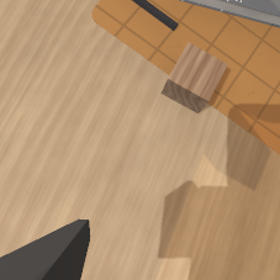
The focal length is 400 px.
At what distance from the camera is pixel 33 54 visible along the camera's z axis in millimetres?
332

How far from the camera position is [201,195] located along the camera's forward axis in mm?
321

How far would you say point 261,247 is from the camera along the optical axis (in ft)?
1.040

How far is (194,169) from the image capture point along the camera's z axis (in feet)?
1.066

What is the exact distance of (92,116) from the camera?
12.84 inches

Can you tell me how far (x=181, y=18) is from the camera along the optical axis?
35.2cm

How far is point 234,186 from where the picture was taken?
1.066ft
